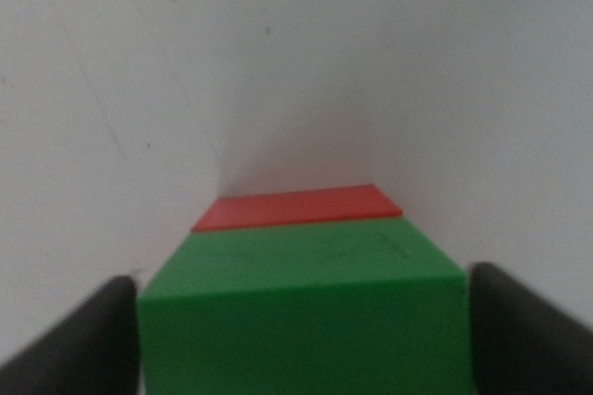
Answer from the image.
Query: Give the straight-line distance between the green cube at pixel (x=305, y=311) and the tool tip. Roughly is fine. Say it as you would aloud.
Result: Two centimetres.
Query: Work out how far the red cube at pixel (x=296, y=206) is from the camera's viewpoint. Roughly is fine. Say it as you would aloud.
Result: Seventeen centimetres.
